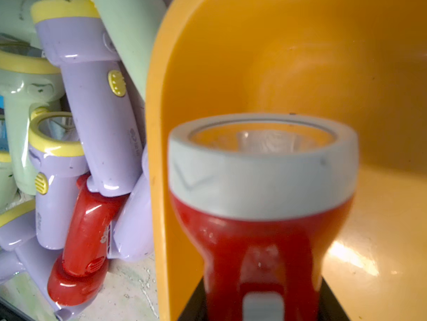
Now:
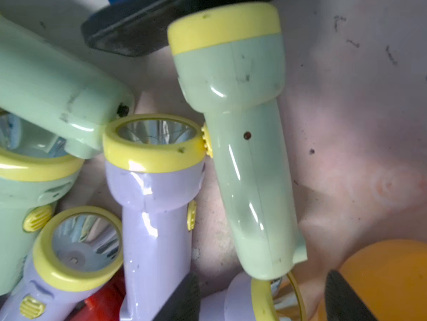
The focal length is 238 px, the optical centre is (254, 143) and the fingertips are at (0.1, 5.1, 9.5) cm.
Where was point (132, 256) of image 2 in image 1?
[74, 112]
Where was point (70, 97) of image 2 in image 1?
[22, 2]
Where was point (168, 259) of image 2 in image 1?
[96, 111]
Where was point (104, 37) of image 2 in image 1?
out of view
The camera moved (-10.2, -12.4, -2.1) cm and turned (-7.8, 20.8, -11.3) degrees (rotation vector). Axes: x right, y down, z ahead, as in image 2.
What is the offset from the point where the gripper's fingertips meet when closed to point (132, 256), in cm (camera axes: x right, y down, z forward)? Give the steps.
Same point in image 1: (74, 112)
Lens distortion: small
Corrected for the turn = (74, 112) rotated by (7.8, -20.8, 11.3) degrees = (-121, -14)
Parallax in y = -14 − 256 = -270 px
Pixels from centre = -14 − 143 = -157 px
Depth = (focal length × move down − pixels from centre × move ahead) / parallax = (238 × (-12.4) − (-157) × (-2.1)) / (-270) = (-2951.2 − 329.7) / (-270) = -3280.9 / (-270) = 12.2 cm
Right of the camera ≈ -6.3 cm
Down from the camera ≈ 5.4 cm
Offset = (right, down, depth) − fingertips = (-6.3, 5.4, 12.2) − (0.1, 5.1, 9.5) = (-6.4, 0.3, 2.7) cm
Between the fingers? no
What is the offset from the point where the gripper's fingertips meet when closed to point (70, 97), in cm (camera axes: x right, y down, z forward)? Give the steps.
Same point in image 1: (22, 2)
Lens distortion: small
Corrected for the turn = (22, 2) rotated by (7.8, -20.8, 11.3) degrees = (-258, -277)
Parallax in y = -277 − 97 = -374 px
Pixels from centre = -277 − 143 = -420 px
Depth = (focal length × move down − pixels from centre × move ahead) / parallax = (238 × (-12.4) − (-420) × (-2.1)) / (-374) = (-2951.2 − 882) / (-374) = -3833.2 / (-374) = 10.2 cm
Right of the camera ≈ -7.9 cm
Down from the camera ≈ -1.8 cm
Offset = (right, down, depth) − fingertips = (-7.9, -1.8, 10.2) − (0.1, 5.1, 9.5) = (-8.0, -6.9, 0.7) cm
Between the fingers? no
